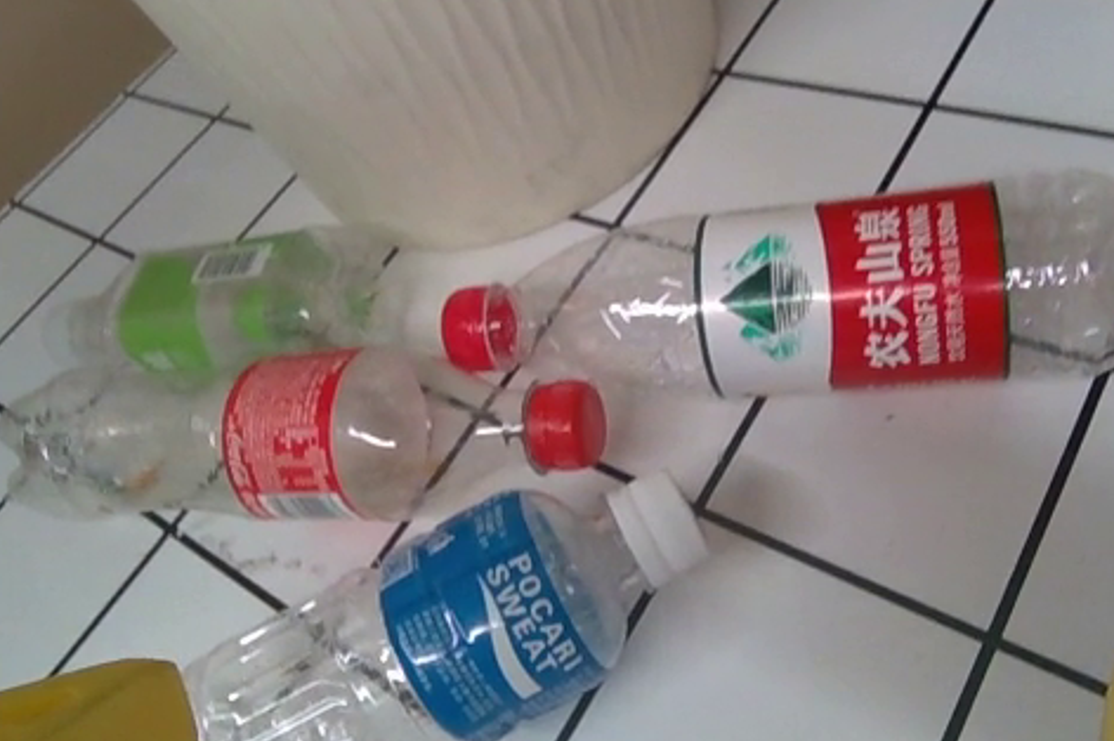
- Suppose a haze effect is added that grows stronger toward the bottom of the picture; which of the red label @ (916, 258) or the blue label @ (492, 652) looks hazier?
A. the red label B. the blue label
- B
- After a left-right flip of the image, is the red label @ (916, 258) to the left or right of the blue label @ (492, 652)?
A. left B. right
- A
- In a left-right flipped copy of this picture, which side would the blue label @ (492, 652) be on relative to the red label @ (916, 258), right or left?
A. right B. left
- A
